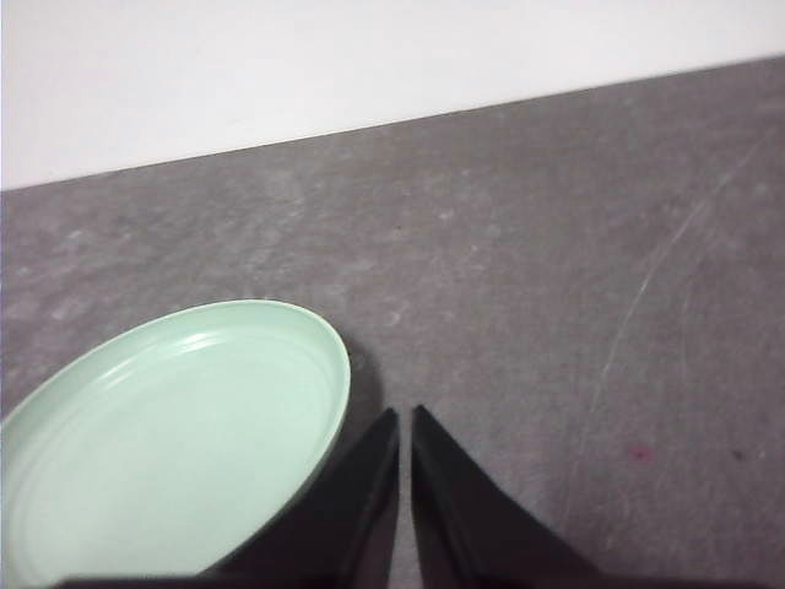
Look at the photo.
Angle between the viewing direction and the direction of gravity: 56 degrees
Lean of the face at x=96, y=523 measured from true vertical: 89 degrees
